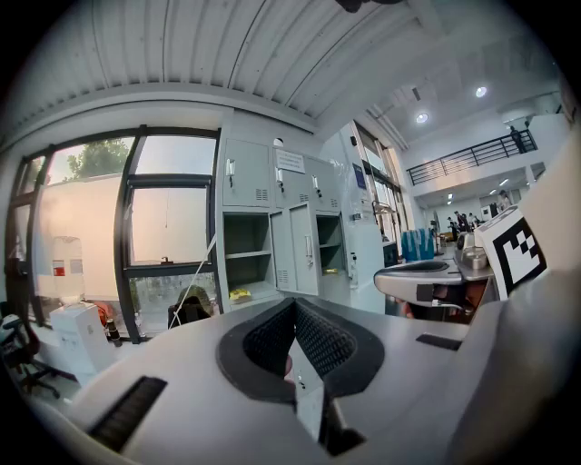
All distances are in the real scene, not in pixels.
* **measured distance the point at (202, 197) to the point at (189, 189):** 0.16m.
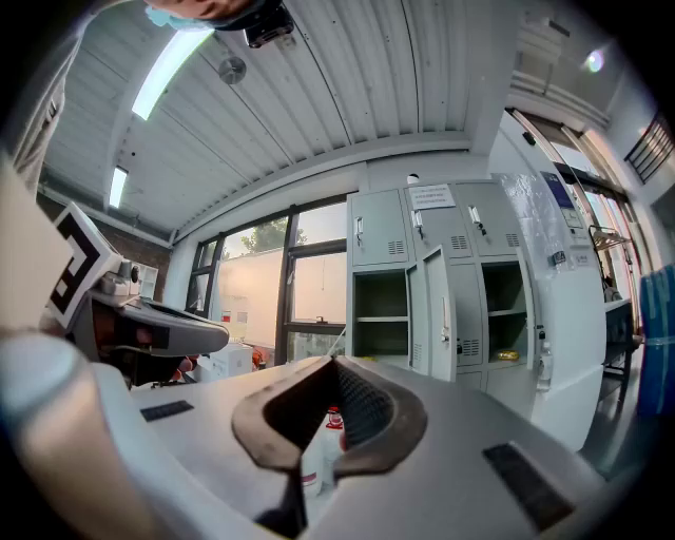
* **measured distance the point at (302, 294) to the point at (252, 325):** 0.80m.
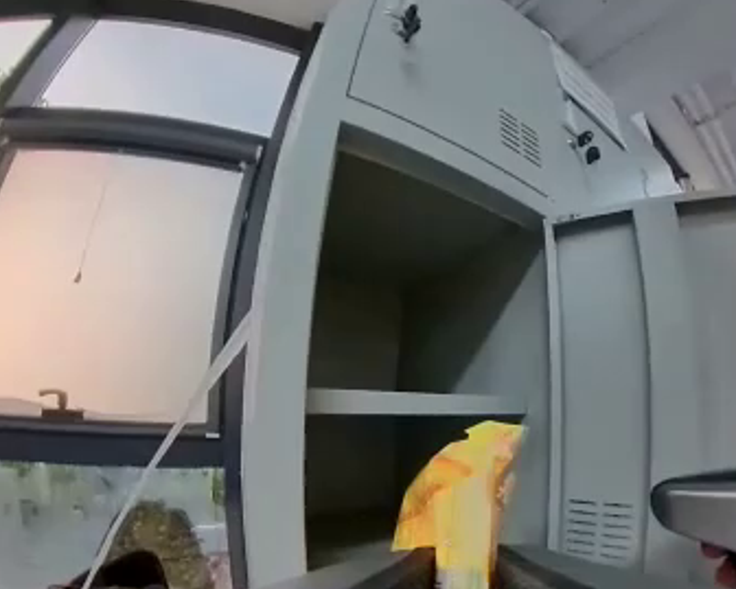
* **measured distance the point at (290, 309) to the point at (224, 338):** 0.72m.
